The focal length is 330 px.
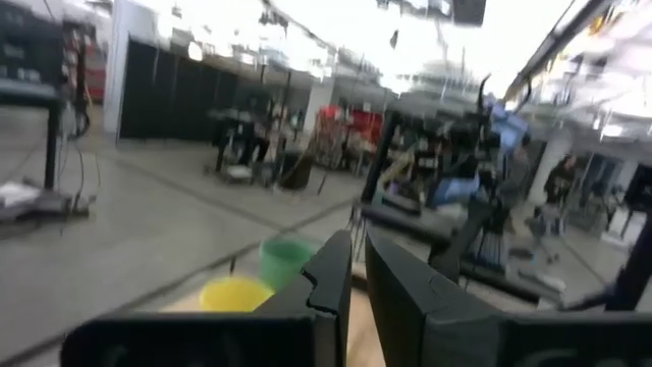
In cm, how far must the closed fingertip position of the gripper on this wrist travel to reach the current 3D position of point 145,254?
242.0

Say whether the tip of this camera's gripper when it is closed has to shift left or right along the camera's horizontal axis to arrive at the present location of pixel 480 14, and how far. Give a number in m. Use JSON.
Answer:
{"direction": "right", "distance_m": 1.686}

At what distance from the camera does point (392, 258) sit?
0.083 meters

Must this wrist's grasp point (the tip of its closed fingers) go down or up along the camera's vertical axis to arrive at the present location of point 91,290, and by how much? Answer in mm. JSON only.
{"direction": "down", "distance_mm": 534}

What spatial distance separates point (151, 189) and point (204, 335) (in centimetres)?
353.6

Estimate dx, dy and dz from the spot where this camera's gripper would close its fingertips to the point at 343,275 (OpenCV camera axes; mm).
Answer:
(-7, 0, -37)

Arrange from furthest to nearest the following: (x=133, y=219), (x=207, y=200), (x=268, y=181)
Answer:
(x=268, y=181) > (x=207, y=200) > (x=133, y=219)

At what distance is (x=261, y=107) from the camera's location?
511.7cm

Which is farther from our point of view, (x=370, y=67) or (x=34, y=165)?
(x=370, y=67)

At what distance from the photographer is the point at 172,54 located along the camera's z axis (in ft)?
15.420

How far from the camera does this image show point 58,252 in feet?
6.513

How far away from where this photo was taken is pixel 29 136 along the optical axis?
3295 millimetres

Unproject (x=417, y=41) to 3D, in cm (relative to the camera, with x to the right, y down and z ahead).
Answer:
(121.2, -199.4, 450.6)

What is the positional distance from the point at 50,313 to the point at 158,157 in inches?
110.55

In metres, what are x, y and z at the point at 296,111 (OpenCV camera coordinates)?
(-0.491, -1.156, 5.092)

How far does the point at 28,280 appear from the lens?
1.710 meters

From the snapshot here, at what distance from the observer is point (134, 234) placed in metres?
2.341

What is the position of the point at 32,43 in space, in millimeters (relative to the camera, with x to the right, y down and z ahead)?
(-1932, -933, 2129)

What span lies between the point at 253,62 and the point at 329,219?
117.45 inches

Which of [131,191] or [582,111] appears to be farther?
[582,111]

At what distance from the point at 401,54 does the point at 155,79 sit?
11.479 ft

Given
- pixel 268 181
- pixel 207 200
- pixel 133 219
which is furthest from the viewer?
pixel 268 181

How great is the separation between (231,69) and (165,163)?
192.1cm

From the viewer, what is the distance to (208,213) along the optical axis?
293.6 cm

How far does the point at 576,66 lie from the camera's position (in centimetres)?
409.1

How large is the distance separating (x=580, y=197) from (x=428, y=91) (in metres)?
2.429

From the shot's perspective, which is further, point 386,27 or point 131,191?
point 386,27
